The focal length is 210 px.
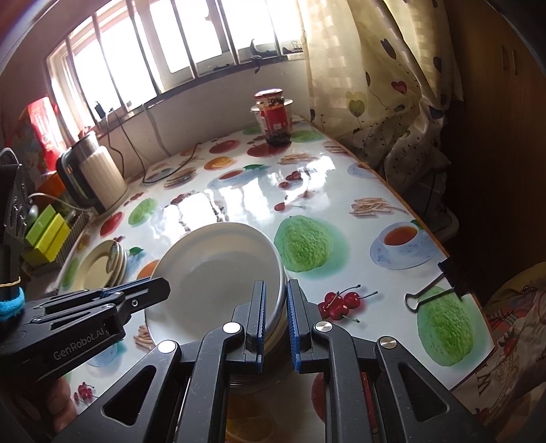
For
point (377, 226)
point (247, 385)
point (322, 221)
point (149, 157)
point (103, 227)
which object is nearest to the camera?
point (247, 385)

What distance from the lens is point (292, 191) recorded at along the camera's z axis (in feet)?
1.106

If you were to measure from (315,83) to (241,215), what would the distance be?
1.564ft

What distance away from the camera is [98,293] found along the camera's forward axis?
11.8 centimetres

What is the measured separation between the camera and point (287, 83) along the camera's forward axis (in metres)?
0.567

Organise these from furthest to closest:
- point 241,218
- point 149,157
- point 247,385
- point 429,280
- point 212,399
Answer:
point 149,157
point 241,218
point 429,280
point 247,385
point 212,399

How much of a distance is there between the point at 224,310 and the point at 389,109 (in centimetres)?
60.9

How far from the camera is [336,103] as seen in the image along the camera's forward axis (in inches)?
19.29

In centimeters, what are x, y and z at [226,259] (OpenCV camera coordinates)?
(-3.6, 2.2, 16.0)

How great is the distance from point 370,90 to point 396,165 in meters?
0.224

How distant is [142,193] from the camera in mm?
485

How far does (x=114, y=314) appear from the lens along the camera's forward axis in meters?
0.077

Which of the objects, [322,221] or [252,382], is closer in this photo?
[252,382]

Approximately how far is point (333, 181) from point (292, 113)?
0.452m

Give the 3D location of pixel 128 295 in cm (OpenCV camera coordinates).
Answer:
(-9.7, 4.3, 11.2)

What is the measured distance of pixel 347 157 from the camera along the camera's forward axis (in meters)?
0.371

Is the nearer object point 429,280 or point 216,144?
point 429,280

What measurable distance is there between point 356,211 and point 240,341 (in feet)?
0.820

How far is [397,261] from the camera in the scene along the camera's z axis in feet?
0.681

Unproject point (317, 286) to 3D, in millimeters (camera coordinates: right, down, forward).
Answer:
(48, 58, 215)

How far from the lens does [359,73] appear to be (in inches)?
15.13

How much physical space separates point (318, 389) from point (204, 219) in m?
0.294
